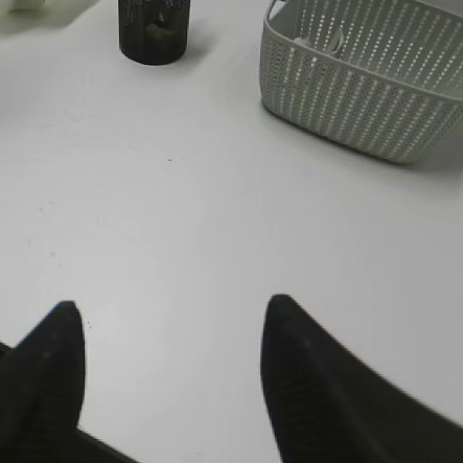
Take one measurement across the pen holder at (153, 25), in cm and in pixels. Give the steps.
Physical size: about 7.5 cm
Opposite edges: (118, 32), (187, 32)
Apparent size = 187 - 118 = 69 px
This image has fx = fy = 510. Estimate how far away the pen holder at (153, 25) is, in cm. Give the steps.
Distance = focal length * physical size / apparent size = 510 * 7.5 / 69 = 55.4 cm
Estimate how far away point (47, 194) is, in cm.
44.0
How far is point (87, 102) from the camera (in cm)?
51.7
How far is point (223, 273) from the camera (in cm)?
40.2
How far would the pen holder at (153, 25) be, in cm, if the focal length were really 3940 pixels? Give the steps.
Distance = focal length * physical size / apparent size = 3940 * 7.5 / 69 = 428.3 cm
